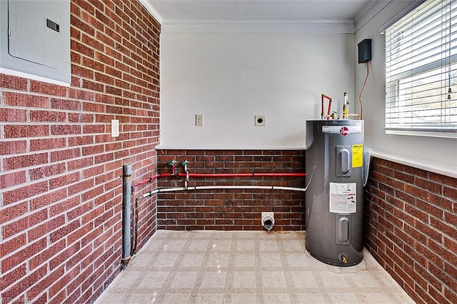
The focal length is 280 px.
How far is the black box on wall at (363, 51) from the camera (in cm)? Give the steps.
Opposite edges: (364, 38), (364, 63)
Actual span ~ 23.0 cm
Span in pixels = 63 - 38 = 25 px
Depth = focal length * actual span / span in pixels = 280 * 23.0 / 25 = 257.6 cm
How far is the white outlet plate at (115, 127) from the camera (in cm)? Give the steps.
Opposite edges: (115, 119), (115, 137)
Actual span ~ 13.3 cm
Span in pixels = 137 - 119 = 18 px
Depth = focal length * actual span / span in pixels = 280 * 13.3 / 18 = 206.9 cm
